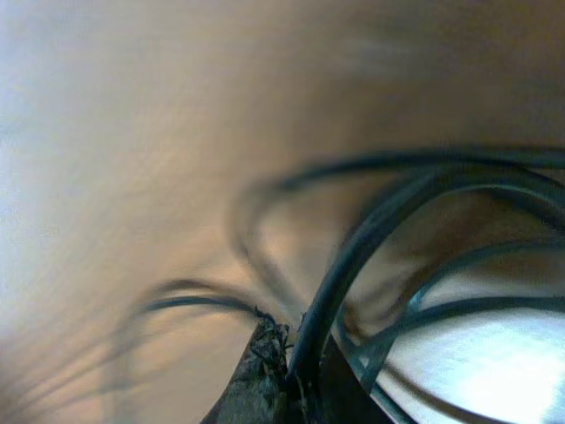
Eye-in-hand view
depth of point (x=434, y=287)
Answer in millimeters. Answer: 136 mm.
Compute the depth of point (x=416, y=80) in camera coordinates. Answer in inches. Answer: Close to 5.4 in.
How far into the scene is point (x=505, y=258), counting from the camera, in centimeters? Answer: Depth: 12.4 cm.
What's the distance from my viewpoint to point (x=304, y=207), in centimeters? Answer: It's 16.6 cm away.
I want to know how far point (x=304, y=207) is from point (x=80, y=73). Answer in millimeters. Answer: About 195 mm apart.
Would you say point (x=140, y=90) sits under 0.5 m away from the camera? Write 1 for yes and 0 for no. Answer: 1
